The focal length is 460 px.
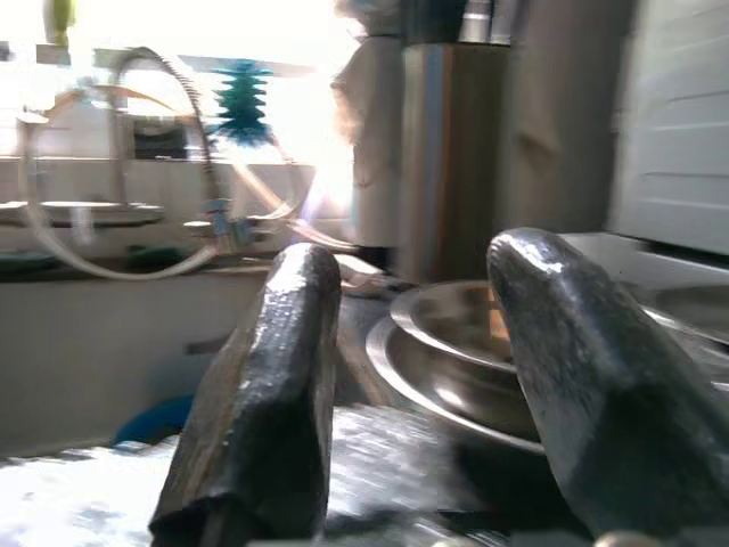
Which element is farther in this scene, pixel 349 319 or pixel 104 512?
pixel 349 319

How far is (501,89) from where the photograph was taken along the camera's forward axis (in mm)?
418

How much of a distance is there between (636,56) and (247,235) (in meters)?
0.496

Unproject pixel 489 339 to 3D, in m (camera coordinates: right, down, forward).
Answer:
(0.075, 0.040, 0.264)

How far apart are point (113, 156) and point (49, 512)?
0.550m

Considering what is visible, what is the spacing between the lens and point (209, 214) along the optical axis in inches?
16.63

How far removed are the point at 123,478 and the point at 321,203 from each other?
0.514 meters

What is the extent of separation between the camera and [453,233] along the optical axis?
0.433 m

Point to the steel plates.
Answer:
[456, 342]

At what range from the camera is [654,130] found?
1.718 ft

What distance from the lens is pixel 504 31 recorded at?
1.404 ft

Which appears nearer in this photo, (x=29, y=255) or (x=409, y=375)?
(x=409, y=375)

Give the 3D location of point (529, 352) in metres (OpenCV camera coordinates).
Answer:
(0.030, 0.015, 0.081)

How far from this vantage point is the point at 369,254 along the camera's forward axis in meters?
0.556

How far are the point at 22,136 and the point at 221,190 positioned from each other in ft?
0.892

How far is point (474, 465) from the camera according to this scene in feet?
0.563

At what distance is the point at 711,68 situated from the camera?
1.525 feet

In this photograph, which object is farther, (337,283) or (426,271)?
(426,271)
